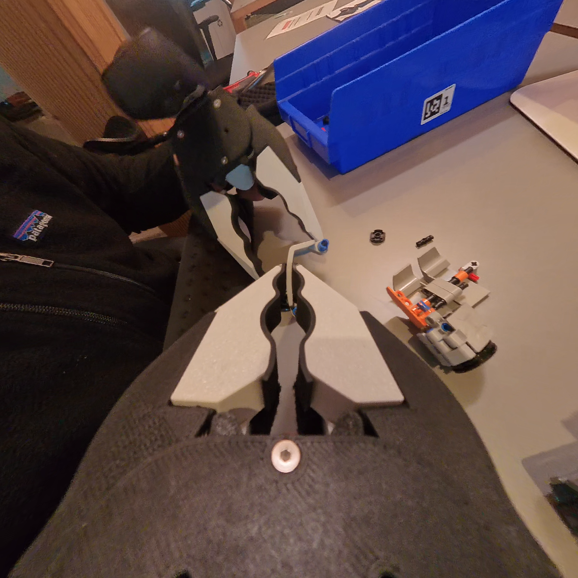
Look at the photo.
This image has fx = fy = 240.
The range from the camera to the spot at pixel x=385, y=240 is 0.256m.
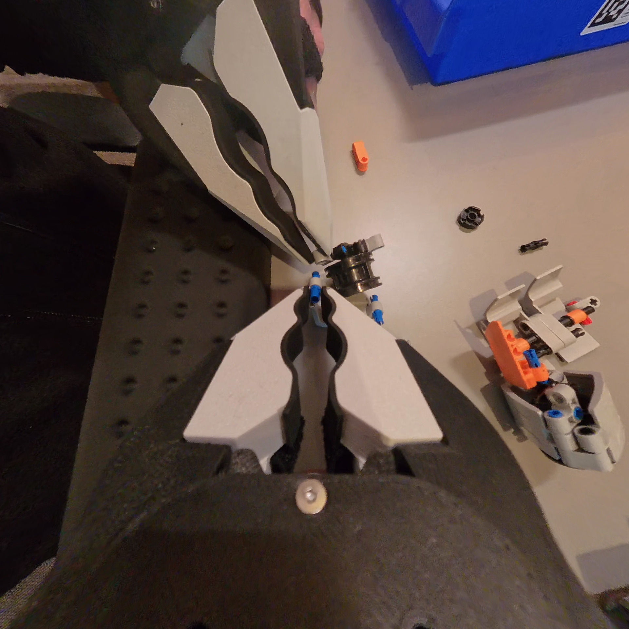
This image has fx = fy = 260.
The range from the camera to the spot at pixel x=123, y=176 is 0.223m.
